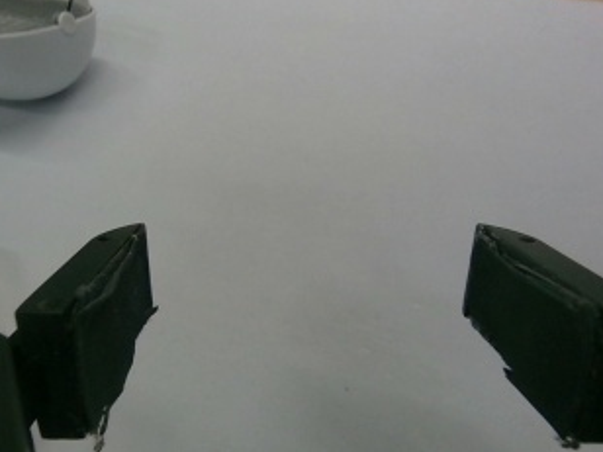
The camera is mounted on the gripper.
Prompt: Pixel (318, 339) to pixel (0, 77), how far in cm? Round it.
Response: 20 cm

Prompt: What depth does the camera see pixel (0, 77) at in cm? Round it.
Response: 20 cm

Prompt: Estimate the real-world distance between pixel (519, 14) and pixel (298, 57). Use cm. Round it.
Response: 17 cm

